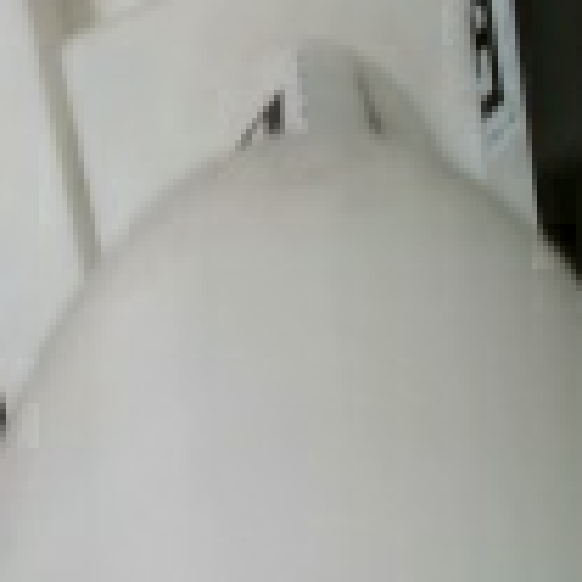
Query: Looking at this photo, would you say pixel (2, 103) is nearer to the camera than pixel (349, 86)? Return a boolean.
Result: false
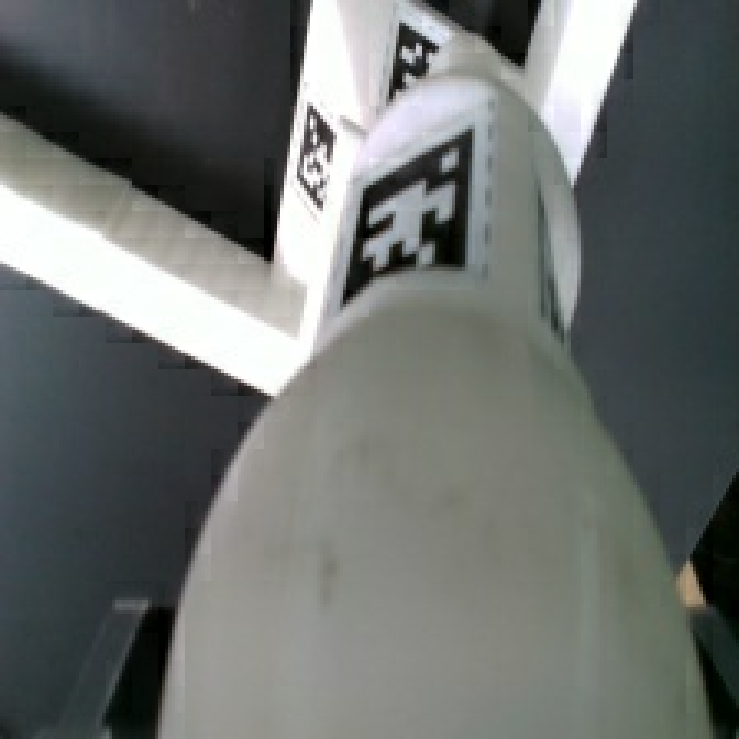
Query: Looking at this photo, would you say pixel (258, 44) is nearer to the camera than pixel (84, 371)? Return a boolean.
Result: true
